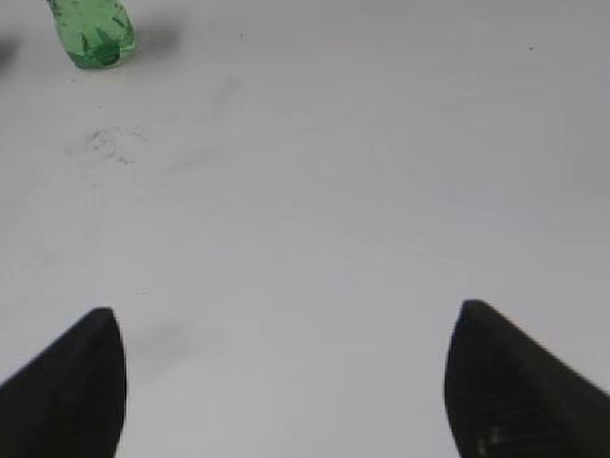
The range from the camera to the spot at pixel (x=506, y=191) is 42.2 cm.
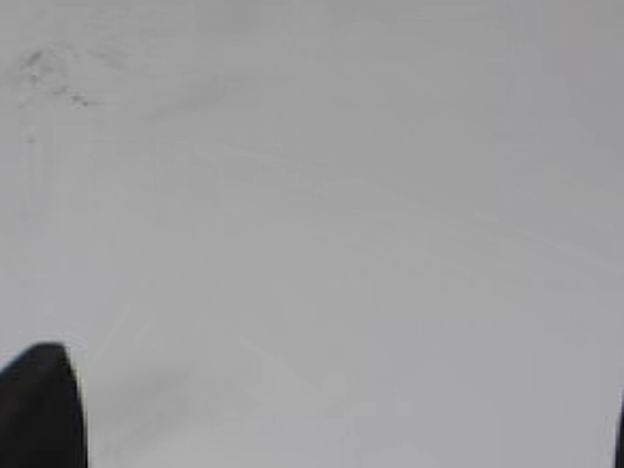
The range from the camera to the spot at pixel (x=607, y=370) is 36.3 cm.
